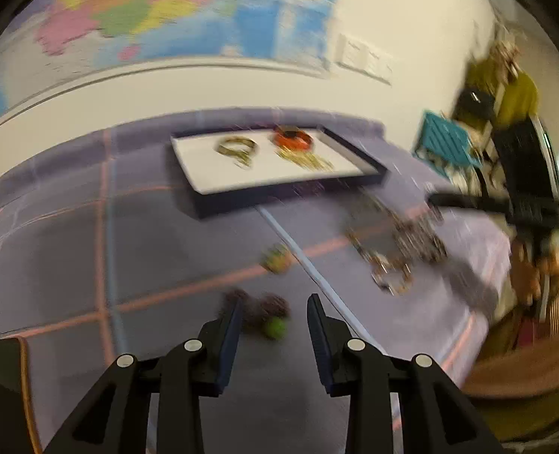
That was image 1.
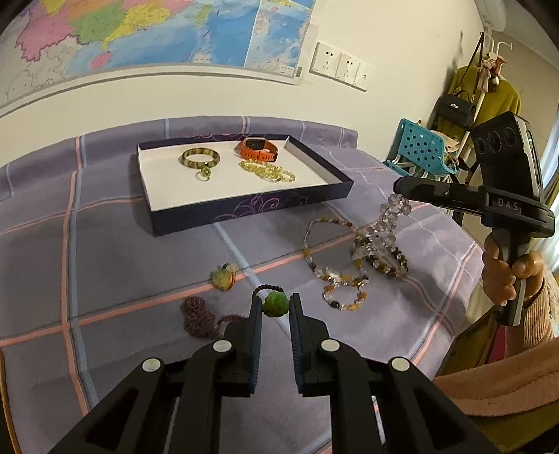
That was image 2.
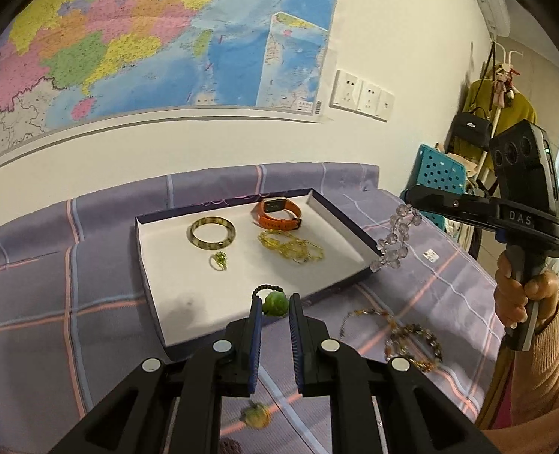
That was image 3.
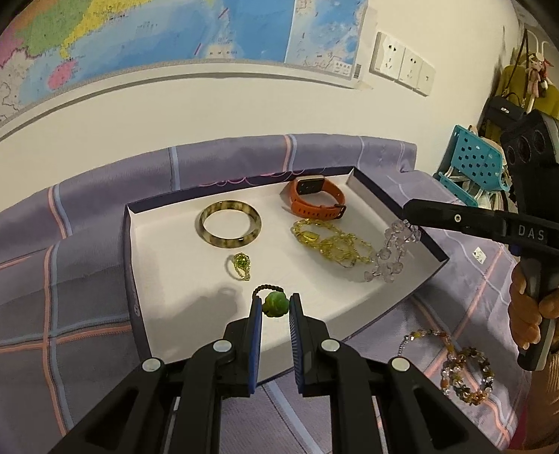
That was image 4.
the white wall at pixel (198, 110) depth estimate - 24.9 cm
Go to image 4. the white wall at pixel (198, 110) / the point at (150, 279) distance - 20.7 cm
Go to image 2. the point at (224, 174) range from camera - 32.4 cm
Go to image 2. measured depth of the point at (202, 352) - 6.9 cm
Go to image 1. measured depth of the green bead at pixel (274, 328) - 14.0 cm
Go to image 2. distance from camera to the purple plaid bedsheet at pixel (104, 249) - 17.5 cm
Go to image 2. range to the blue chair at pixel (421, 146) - 80.1 cm
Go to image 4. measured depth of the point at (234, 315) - 16.2 cm
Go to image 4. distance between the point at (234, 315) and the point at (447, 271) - 26.4 cm
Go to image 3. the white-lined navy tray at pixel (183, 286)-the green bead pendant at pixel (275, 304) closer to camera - The green bead pendant
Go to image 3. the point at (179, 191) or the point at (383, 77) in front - The point at (179, 191)
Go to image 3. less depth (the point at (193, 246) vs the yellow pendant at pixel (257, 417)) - The yellow pendant at pixel (257, 417)
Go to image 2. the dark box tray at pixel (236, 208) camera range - 24.9 cm
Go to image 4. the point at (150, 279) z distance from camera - 16.8 cm
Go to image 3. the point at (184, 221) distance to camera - 29.9 cm
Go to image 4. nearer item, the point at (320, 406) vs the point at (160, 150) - The point at (320, 406)
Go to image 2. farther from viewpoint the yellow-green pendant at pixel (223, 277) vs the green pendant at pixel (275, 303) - The yellow-green pendant
